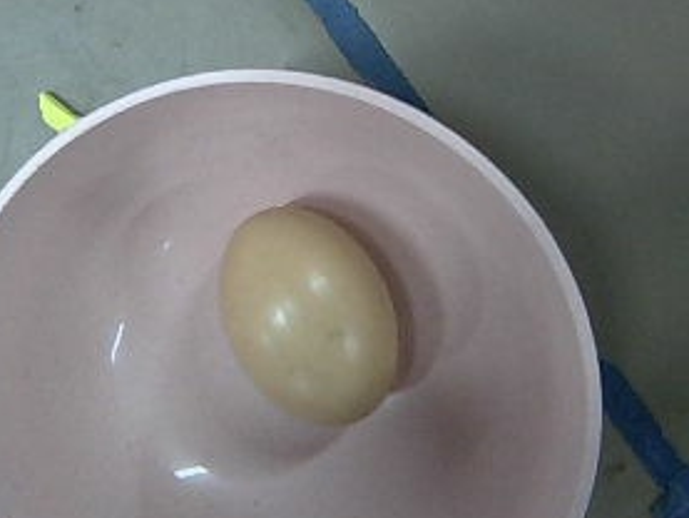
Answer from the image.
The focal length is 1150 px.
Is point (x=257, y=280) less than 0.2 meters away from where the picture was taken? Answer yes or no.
no
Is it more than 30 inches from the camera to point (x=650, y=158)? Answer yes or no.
no
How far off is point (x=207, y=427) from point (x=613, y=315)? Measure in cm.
11.5 centimeters
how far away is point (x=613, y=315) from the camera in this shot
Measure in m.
0.321 meters
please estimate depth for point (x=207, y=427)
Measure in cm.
32.3 centimeters
